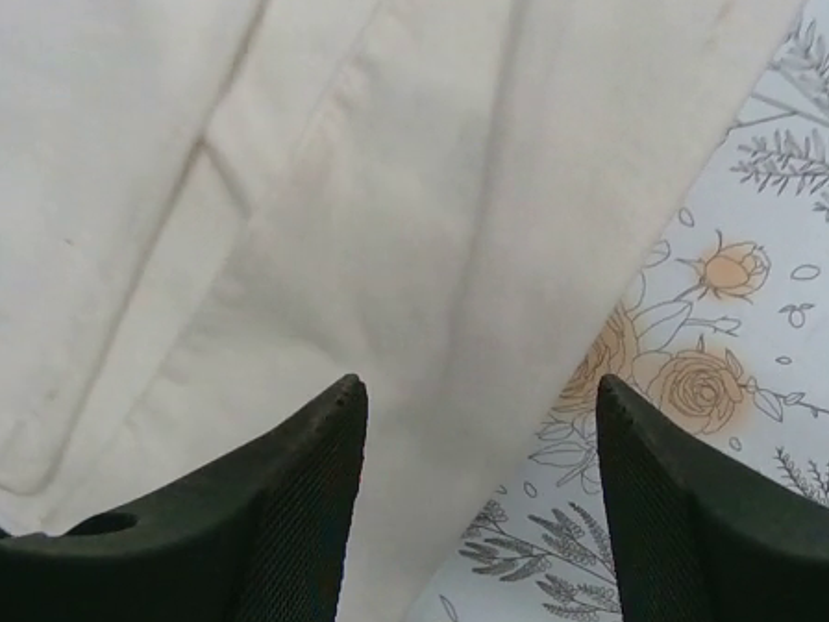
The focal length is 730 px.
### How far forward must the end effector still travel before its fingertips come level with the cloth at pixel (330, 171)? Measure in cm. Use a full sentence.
The cloth at pixel (330, 171) lies ahead of the gripper tips, along the gripper axis, by 9.5 centimetres.

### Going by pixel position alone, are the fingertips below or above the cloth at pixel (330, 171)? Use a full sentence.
The fingertips appear below the cloth at pixel (330, 171) in the image.

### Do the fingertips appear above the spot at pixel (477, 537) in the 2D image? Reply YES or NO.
YES.

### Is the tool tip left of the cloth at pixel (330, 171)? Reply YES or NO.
NO.

